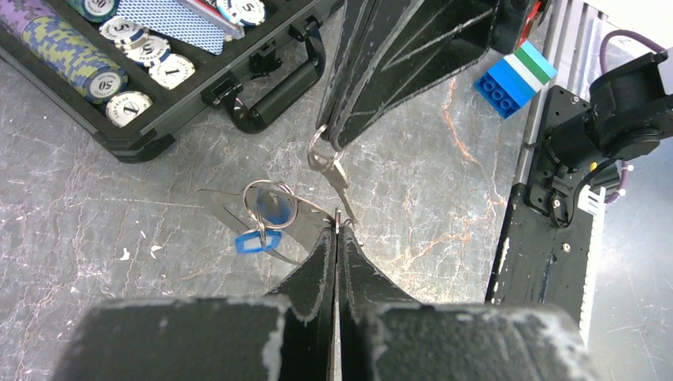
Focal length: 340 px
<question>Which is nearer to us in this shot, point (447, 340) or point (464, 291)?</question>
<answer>Point (447, 340)</answer>
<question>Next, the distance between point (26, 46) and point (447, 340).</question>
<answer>390 millimeters</answer>
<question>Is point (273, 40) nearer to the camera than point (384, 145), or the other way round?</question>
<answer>Point (273, 40)</answer>
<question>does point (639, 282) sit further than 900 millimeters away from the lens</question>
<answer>No</answer>
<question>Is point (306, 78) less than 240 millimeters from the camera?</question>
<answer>No</answer>
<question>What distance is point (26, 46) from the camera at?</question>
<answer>280 millimeters</answer>
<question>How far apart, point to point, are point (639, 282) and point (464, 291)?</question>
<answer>251 millimeters</answer>
